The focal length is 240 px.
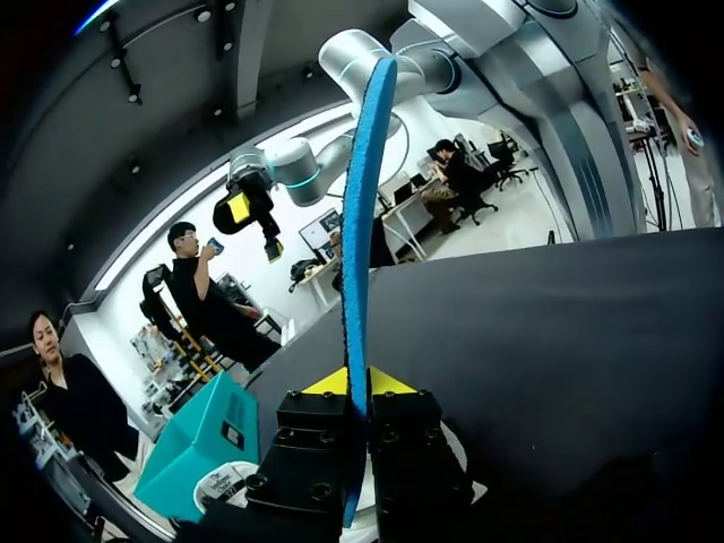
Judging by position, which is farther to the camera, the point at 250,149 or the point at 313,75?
the point at 313,75

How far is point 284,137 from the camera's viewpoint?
280.1 cm

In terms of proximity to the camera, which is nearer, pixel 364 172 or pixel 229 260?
pixel 364 172

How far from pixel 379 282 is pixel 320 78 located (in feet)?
12.811

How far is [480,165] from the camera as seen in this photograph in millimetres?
3036

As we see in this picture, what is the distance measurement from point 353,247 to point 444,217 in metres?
3.425

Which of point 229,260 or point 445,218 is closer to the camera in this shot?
point 229,260

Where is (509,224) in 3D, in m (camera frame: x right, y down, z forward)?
(1.625, -0.575, 2.191)

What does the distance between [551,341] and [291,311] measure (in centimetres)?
299.8

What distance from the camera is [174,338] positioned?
1805mm

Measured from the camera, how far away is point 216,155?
2.367 metres

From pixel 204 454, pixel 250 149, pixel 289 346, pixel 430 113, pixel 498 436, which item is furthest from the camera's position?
pixel 430 113

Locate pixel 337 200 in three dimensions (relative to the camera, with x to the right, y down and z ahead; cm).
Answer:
(-31.9, -109.3, 328.3)

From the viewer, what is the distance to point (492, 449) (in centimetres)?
15.8

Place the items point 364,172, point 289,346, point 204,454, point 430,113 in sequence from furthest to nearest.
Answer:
point 430,113, point 289,346, point 204,454, point 364,172

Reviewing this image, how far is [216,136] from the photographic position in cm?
233.6

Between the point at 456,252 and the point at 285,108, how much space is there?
120.84 inches

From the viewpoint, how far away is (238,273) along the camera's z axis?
108.02 inches

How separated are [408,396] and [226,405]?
0.519 metres

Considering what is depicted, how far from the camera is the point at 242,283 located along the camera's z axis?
9.050 feet

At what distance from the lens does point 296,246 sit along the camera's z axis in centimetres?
304.8

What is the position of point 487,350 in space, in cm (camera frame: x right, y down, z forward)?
(17.0, 9.7, 27.8)

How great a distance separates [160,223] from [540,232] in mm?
4144
